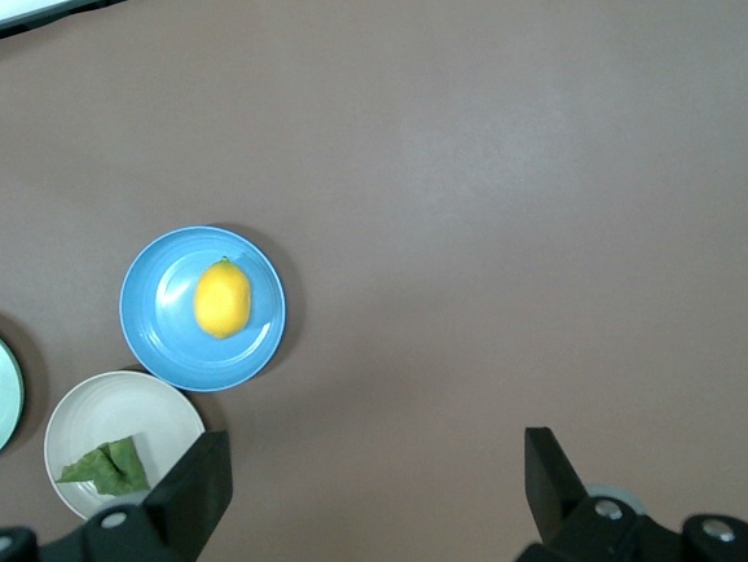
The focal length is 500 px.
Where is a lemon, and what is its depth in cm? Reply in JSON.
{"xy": [223, 289], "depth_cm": 55.5}
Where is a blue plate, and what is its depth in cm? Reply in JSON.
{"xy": [166, 338], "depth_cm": 60.9}
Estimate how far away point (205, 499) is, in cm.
13.0
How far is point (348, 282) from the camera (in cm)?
61.3
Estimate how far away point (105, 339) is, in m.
0.620
